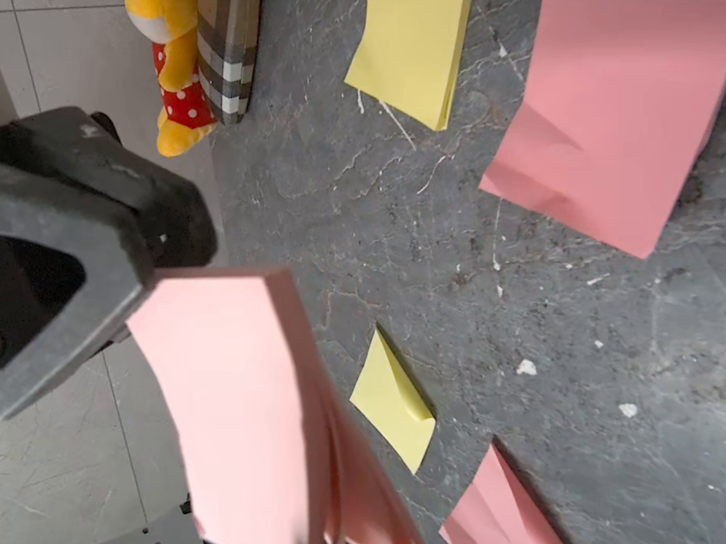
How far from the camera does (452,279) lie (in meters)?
0.31

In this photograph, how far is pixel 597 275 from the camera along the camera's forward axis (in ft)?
0.76

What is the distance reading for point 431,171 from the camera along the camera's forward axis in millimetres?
305

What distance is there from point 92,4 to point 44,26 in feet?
0.20

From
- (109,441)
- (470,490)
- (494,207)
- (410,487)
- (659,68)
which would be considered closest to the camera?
(659,68)

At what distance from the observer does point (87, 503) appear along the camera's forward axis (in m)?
0.74

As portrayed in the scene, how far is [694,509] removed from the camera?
21.8 centimetres

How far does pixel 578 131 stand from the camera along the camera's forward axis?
0.707 ft

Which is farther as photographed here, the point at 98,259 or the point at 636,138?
the point at 636,138

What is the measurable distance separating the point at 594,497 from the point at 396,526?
8.26 inches

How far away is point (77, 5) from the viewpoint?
620mm

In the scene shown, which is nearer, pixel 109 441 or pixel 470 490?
pixel 470 490

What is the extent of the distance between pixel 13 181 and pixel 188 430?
64 mm

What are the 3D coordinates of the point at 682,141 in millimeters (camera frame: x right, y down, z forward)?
(104, -40, 185)

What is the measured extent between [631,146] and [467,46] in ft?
0.33

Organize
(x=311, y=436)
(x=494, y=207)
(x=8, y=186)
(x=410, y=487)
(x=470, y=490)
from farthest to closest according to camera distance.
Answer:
(x=410, y=487) > (x=470, y=490) > (x=494, y=207) > (x=8, y=186) > (x=311, y=436)

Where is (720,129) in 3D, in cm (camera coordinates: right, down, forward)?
(11.4, -4.3, 18.2)

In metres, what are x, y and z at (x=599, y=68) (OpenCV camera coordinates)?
(0.087, -0.071, 0.207)

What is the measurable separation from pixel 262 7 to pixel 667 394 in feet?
1.28

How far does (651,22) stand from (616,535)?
0.20m

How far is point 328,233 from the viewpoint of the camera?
428 millimetres

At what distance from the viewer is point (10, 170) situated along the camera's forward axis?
0.366 ft

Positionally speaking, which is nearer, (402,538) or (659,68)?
(402,538)
